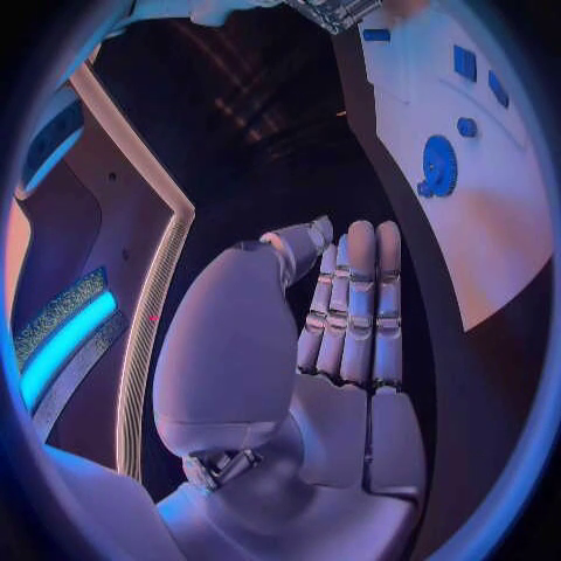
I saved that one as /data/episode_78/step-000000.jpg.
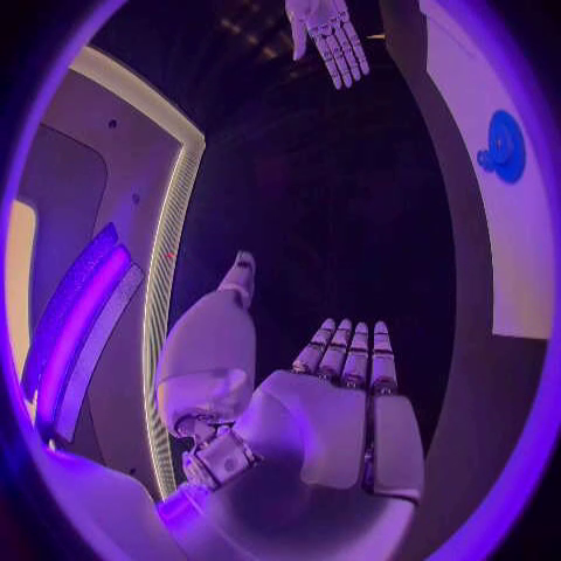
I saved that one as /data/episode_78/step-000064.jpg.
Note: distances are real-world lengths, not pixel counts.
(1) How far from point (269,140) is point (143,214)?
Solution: About 1.210 m
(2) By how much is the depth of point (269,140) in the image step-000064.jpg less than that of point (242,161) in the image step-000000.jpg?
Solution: 0.384 m
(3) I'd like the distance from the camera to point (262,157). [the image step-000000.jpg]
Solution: About 1.132 m
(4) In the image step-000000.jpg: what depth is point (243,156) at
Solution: About 1.150 m
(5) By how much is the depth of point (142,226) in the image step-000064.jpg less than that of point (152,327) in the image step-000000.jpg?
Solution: 0.176 m
